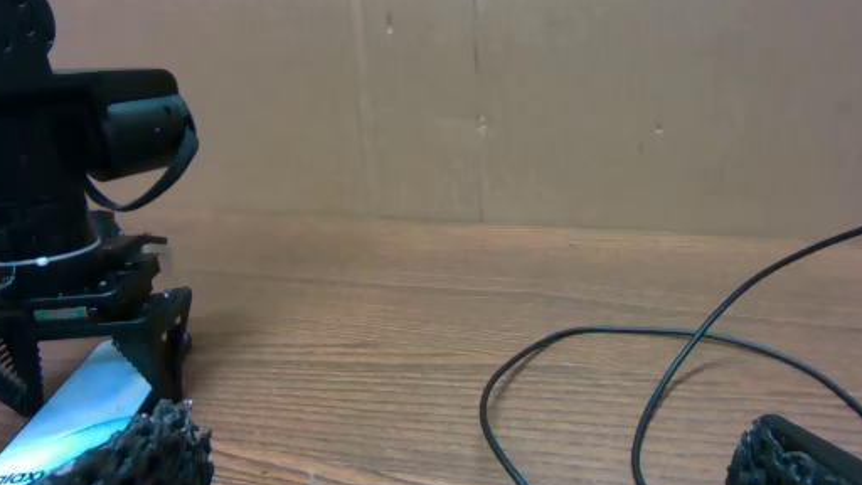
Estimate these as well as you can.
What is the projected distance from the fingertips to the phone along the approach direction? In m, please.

0.231

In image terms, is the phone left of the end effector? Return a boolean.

true

